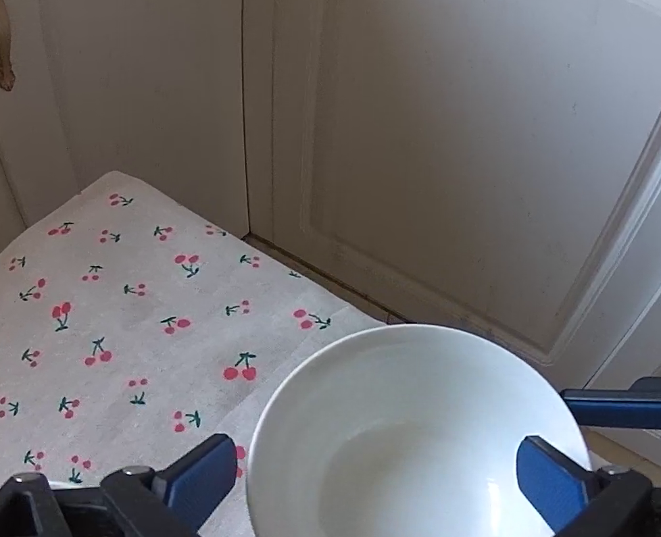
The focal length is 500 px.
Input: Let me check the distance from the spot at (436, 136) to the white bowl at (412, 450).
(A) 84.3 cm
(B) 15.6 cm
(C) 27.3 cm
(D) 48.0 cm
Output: (D)
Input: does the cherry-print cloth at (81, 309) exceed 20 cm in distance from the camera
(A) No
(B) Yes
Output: (B)
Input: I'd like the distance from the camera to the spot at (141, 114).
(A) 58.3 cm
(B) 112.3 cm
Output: (A)
